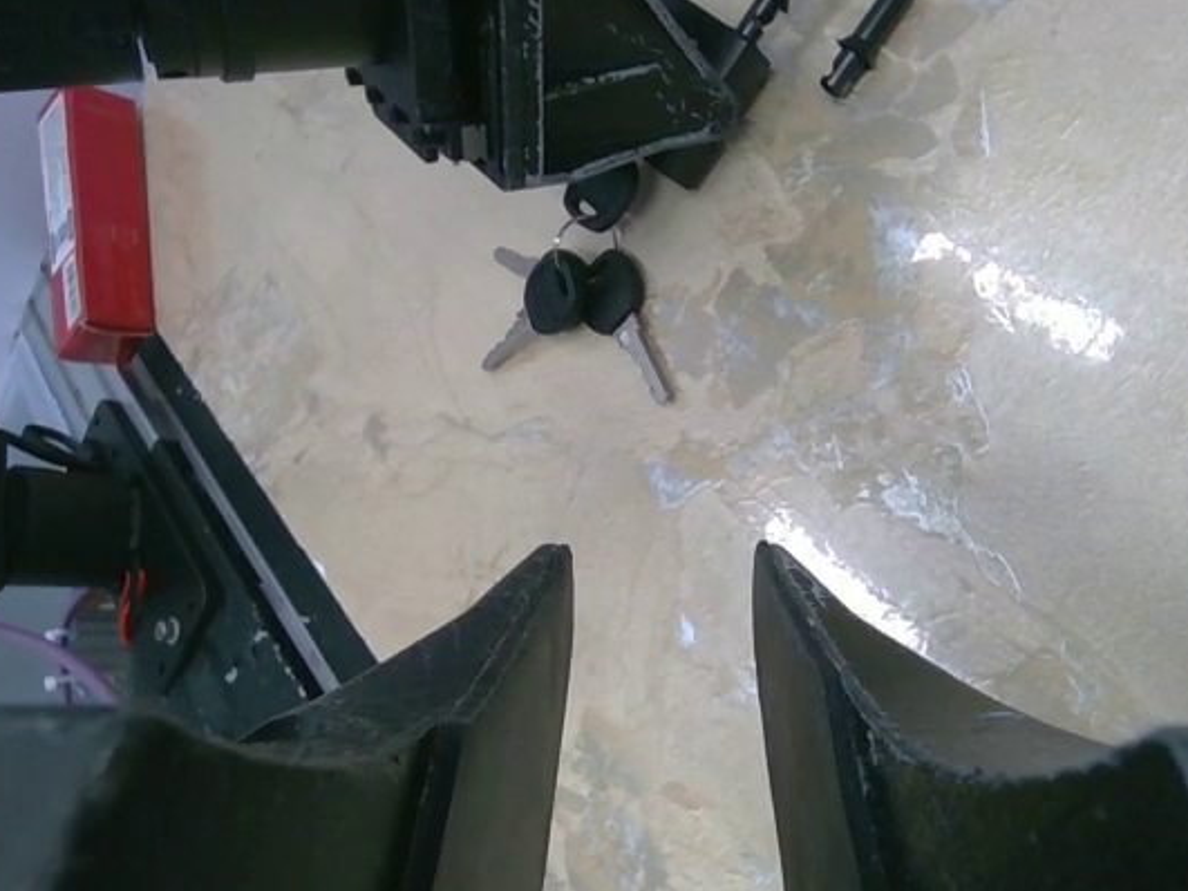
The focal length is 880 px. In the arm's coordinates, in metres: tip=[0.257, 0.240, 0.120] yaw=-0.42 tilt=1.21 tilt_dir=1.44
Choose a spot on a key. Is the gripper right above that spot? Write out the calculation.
Key: at (616, 276)
Going straight down, the gripper lands at: (906, 601)
Gap right in the image ≈ -0.090 m
Gap up in the image ≈ 0.112 m
Image right, in the arm's axes = (cos(yaw), sin(yaw)) = (cos(-0.42), sin(-0.42)) = (0.913, -0.408)
Image up, in the arm's axes = (-sin(yaw), cos(yaw)) = (0.408, 0.913)
Move = gap right × image right + gap up × image up = -0.090 × (0.913, -0.408) + 0.112 × (0.408, 0.913) = (-0.036, 0.139) m
Goal = tip + move = (0.257, 0.240) + (-0.036, 0.139) = (0.221, 0.379) m
Distance to move = √((-0.036)² + 0.139²) = 0.144 m
Lined up (within 0.02 m)? 0.144 ≥ 0.02, so no
